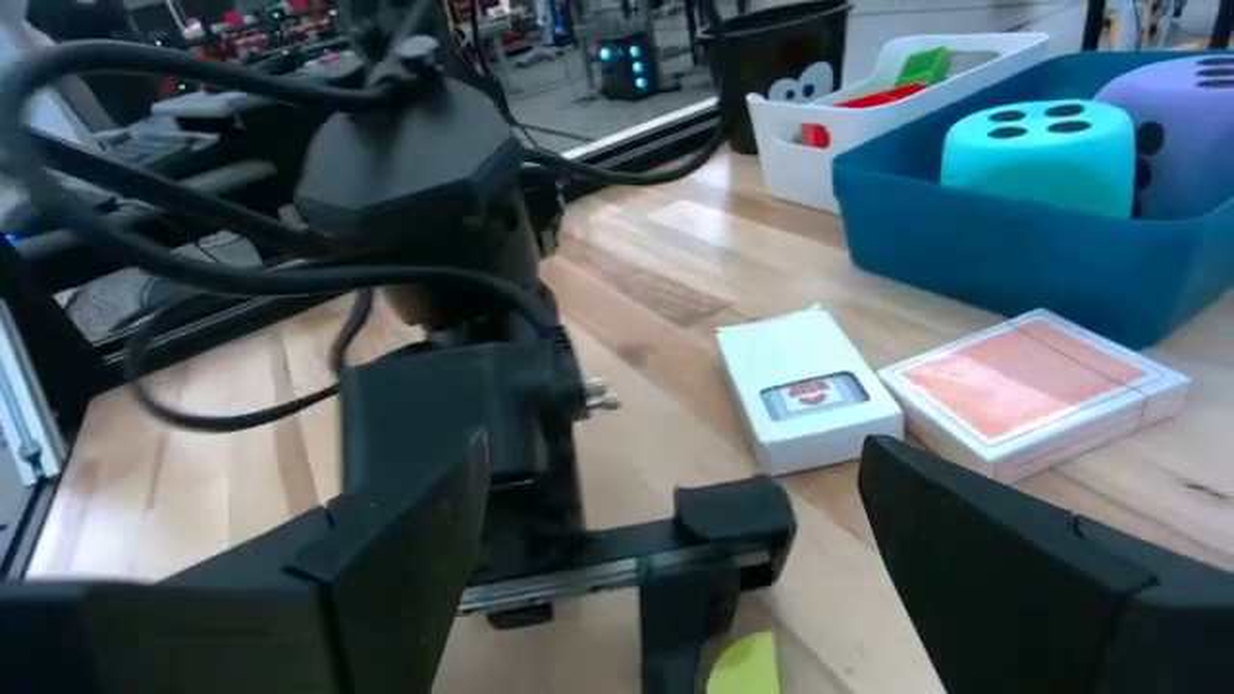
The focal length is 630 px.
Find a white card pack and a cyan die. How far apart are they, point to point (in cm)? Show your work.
White card pack: pixel (816, 401), depth ~ 27.2 cm
Cyan die: pixel (1038, 151), depth ~ 29.2 cm
Offset across the image ~ 16.1 cm
Depth offset = 29.2 - 27.2 = 2.0 cm
Distance = sqrt(offset across the image**2 + depth offset**2) = sqrt(16.1**2 + 2.0**2) = 16.2 cm
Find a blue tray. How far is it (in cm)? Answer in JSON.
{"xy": [1005, 253], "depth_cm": 30.2}
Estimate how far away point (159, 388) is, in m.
0.476
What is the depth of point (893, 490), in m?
0.095
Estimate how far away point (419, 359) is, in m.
0.159
